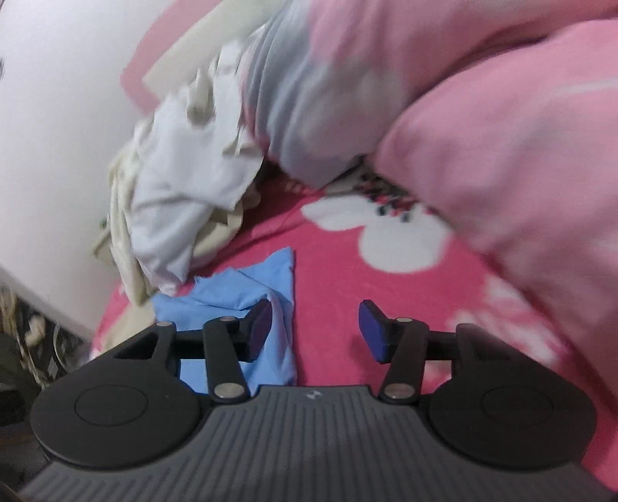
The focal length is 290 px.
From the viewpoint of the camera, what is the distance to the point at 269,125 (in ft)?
0.843

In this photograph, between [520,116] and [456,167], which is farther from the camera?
[456,167]

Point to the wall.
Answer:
[58, 116]

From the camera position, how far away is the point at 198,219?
13.45 inches

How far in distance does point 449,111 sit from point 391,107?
0.060 metres

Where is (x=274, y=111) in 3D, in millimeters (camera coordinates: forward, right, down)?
(235, -36, -129)

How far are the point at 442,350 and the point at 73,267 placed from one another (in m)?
1.856

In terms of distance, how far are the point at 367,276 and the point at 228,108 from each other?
0.823 ft

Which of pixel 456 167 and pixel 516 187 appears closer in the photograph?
pixel 516 187

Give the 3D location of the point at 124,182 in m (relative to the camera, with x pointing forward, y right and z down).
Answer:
(0.379, -0.304, -0.114)

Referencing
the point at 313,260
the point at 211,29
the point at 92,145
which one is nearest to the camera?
the point at 313,260

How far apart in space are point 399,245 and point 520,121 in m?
0.140

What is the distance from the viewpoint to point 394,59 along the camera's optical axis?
0.475 feet

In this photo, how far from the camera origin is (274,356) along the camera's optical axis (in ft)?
0.713

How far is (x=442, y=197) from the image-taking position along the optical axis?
17.4 cm

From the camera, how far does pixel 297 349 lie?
0.726 feet

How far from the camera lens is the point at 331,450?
43 millimetres

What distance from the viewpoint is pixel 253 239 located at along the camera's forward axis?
1.192 ft
